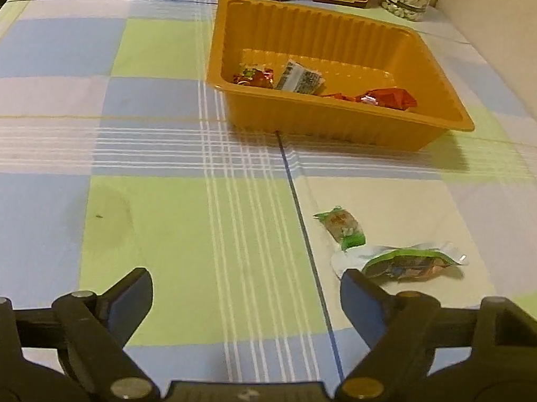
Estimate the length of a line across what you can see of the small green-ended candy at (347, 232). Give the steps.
Physical span ≈ 3.9 cm
Edge pixels: (329, 211), (358, 246)
Span in the image = √((358 - 329)² + (246 - 211)²) = 45 px
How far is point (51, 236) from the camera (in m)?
0.278
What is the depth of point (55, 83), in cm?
39.5
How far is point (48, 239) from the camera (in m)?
0.276
